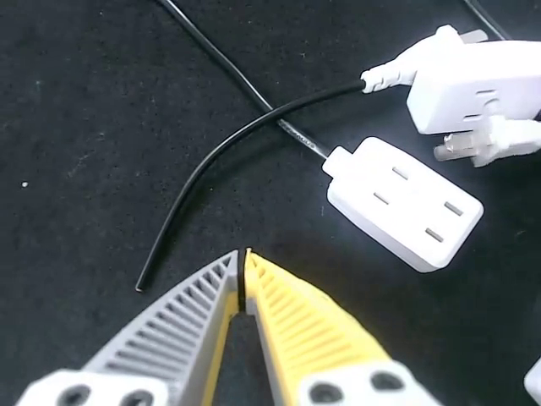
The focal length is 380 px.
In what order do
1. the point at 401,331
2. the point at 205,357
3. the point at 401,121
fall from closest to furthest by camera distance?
the point at 205,357, the point at 401,331, the point at 401,121

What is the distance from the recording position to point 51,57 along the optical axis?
0.183m

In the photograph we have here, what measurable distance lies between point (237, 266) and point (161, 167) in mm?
68

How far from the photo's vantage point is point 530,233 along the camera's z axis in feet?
0.500

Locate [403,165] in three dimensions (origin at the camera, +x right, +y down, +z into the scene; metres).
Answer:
(0.052, -0.012, 0.142)

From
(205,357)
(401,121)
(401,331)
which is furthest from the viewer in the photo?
(401,121)

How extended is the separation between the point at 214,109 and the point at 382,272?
0.326 feet

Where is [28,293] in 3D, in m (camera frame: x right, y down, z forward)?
(-0.093, 0.038, 0.154)

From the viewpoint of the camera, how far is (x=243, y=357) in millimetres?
145

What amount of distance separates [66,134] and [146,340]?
12.0 centimetres

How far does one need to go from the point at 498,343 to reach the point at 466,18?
14.3cm

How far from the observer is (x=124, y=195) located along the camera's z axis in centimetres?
16.3

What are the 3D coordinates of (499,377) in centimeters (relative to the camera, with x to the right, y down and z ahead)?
(8.6, 6.5, 13.9)

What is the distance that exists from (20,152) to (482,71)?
190 mm

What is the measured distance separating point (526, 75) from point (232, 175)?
0.116 meters

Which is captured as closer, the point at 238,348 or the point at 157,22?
the point at 238,348

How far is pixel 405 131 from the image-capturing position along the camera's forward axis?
0.165m

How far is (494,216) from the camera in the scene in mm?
155

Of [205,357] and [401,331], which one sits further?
[401,331]

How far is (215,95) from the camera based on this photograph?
6.85 inches

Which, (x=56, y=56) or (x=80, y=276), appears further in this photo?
(x=56, y=56)

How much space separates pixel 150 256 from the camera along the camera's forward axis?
15.2cm

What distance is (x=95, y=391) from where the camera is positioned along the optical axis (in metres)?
0.070
